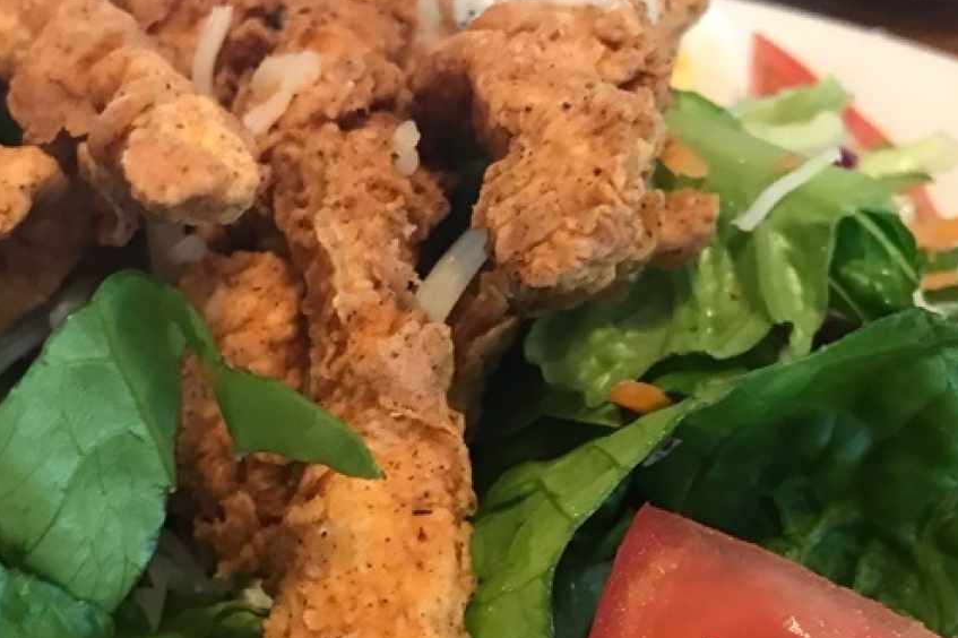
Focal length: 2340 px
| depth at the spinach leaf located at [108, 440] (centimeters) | 34.8 |
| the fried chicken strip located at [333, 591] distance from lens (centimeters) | 33.3 |
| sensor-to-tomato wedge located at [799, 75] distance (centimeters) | 52.1 |
